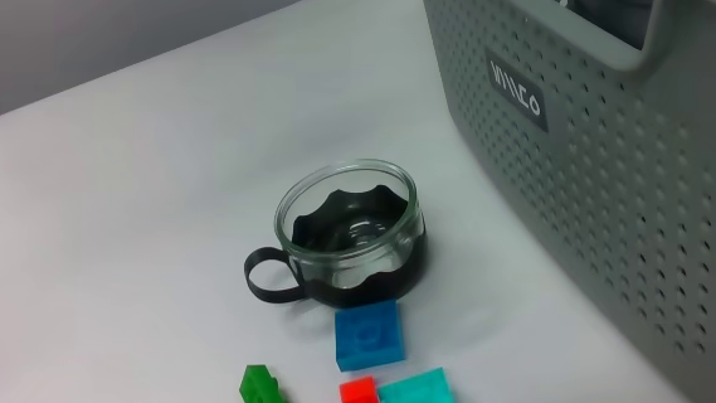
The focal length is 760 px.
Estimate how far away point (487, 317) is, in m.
0.372
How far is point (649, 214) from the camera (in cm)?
26.9
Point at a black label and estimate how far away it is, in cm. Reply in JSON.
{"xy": [509, 83], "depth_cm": 34.1}
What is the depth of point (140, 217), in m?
0.507
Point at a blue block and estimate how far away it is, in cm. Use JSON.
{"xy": [366, 330], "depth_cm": 37.1}
